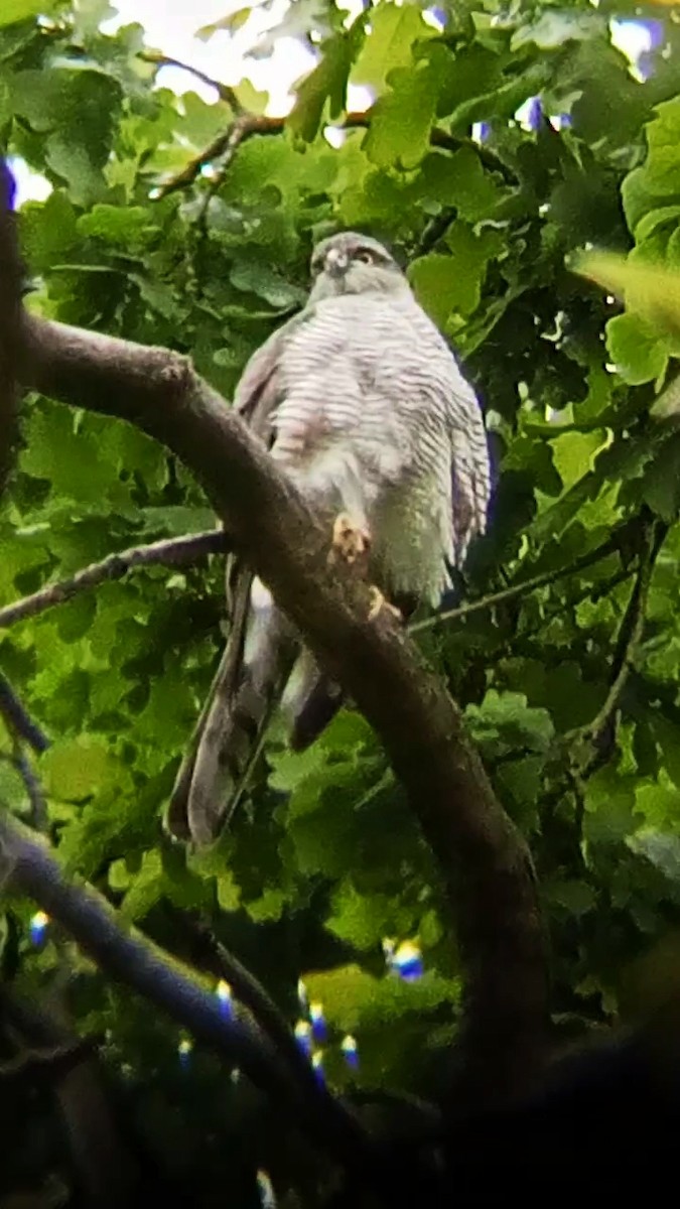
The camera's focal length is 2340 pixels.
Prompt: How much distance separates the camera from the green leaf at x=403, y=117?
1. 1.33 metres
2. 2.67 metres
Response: 1.

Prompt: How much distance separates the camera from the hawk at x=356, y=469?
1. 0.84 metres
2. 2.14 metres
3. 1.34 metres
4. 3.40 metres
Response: 3.

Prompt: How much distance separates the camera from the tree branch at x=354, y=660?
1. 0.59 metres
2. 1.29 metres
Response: 2.

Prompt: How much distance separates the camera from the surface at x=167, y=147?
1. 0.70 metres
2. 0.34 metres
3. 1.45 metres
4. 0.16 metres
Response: 3.

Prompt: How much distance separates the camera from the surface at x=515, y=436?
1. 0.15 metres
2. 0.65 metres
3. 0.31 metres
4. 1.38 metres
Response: 4.

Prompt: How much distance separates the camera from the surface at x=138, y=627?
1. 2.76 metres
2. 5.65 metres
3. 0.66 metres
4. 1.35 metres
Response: 4.

